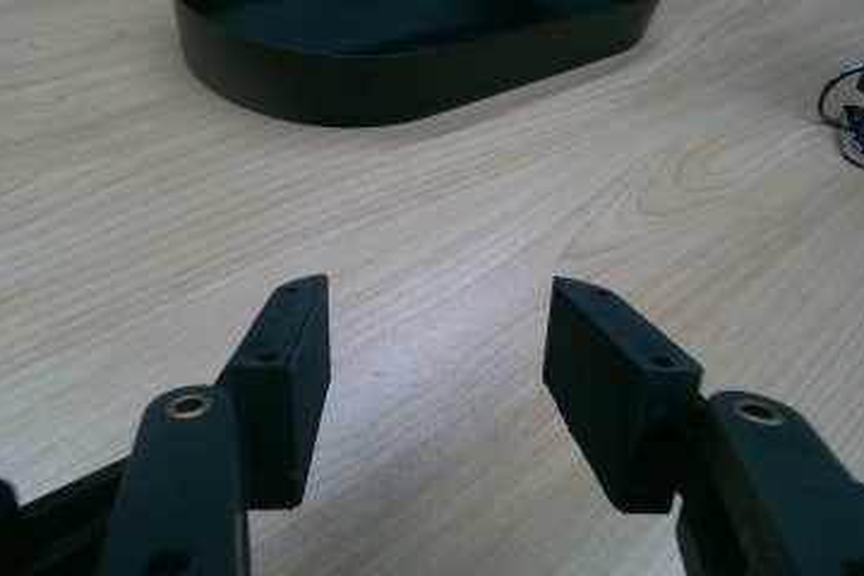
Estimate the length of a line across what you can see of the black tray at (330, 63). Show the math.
Actual size ≈ 19.9 cm
Edges: (188, 63), (584, 63)
Size in the image = 584 − 188 = 396 px
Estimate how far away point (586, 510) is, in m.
0.13
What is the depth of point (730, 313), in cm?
17.6
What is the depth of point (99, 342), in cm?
14.4
